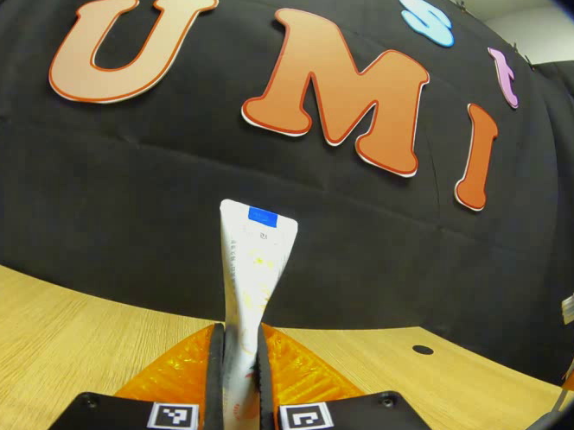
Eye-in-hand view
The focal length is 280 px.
Determine whether the surface at (x=317, y=266) is positioned at a distance of less than 37 cm from the camera. No
What's the distance from my viewpoint to the surface at (x=101, y=273)? 41.3 cm
Distance of the surface at (x=173, y=213) relative to the surface at (x=298, y=104)? 32.0 cm
i need the depth for the surface at (x=346, y=79) 49.6 cm
What distance separates the surface at (x=173, y=213) from the camera? 44.0 cm
